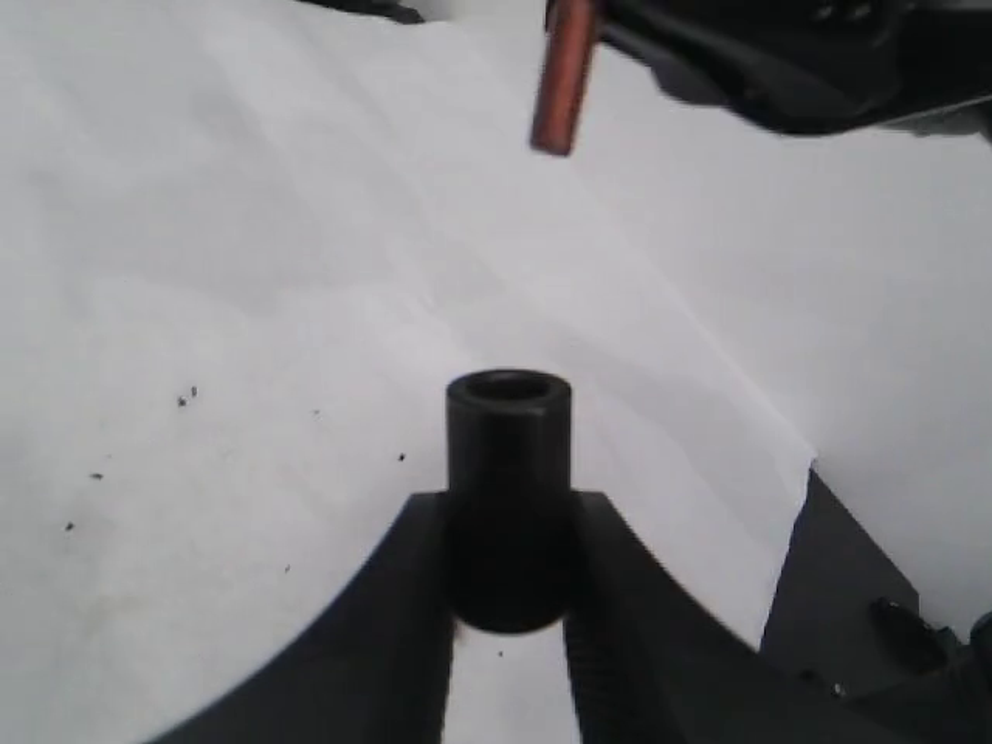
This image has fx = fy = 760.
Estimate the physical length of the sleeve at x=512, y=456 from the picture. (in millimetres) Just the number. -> 38
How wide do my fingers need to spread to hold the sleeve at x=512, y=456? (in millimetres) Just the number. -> 18
